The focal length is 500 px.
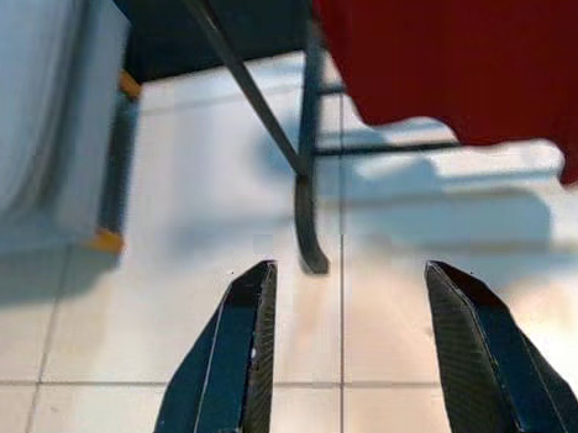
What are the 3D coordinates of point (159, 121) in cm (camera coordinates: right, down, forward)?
(-25.7, -19.2, 100.3)

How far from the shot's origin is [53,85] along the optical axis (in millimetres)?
716

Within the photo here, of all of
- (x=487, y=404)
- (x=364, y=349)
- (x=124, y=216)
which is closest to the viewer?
(x=487, y=404)

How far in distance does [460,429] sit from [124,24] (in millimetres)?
1011

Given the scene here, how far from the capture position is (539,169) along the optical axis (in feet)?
2.441

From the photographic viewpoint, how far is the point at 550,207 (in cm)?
72.2

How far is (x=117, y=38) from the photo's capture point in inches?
36.23

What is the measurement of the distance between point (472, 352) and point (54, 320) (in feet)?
3.144

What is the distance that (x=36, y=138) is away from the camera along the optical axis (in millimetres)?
674

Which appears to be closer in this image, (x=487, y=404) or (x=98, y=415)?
(x=487, y=404)

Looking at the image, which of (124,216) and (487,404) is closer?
(487,404)

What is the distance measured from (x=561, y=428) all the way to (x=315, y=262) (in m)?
0.692

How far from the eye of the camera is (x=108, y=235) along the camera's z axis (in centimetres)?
90.5

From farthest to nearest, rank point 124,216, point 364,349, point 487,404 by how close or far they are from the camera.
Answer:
point 124,216 → point 364,349 → point 487,404

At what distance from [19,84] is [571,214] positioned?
79.7 cm

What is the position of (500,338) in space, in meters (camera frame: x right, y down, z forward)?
(0.035, 0.020, 0.079)

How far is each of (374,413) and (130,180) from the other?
61.6 centimetres

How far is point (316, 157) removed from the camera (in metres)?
0.743

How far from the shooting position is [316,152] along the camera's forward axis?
738 millimetres

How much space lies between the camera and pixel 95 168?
82.9cm

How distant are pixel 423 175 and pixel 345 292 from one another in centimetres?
22.9

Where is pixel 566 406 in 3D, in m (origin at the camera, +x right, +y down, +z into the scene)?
(0.040, 0.027, 0.069)
